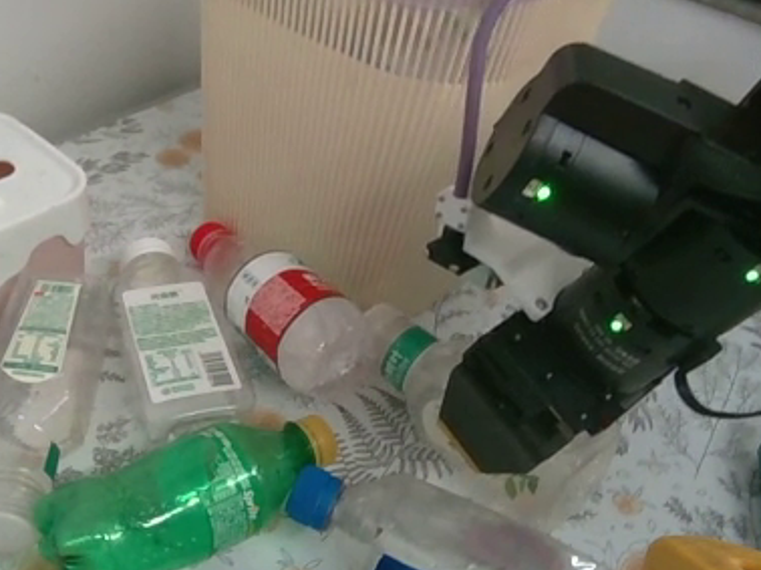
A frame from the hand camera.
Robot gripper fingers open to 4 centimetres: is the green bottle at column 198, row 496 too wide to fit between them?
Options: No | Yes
Yes
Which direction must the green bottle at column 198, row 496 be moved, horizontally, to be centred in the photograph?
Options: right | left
right
